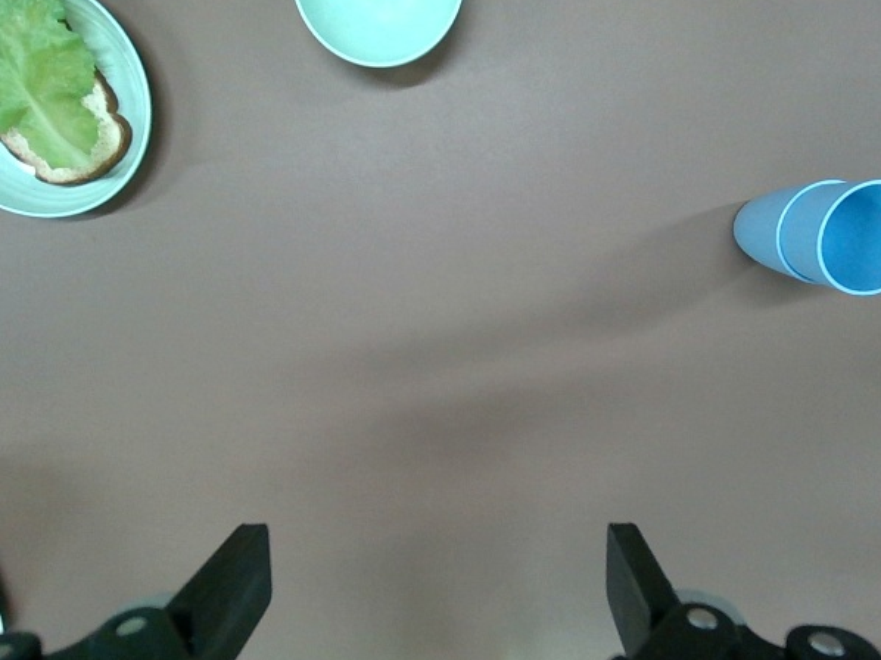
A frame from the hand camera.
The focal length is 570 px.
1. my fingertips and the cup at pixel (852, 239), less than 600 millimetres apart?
Yep.
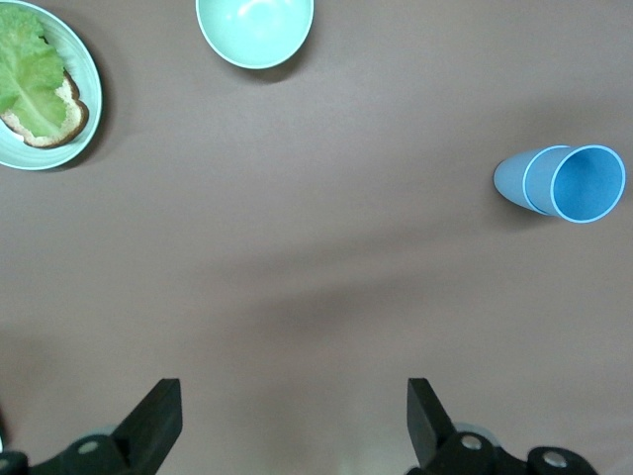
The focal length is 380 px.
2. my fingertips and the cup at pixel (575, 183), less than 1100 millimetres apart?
Yep.
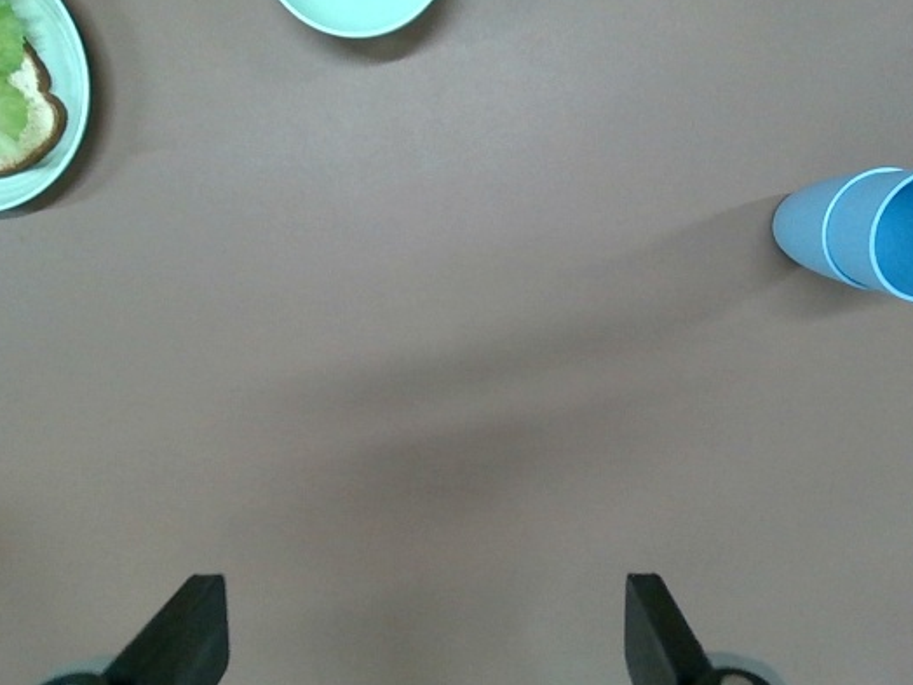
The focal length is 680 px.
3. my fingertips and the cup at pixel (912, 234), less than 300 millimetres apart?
Nope.
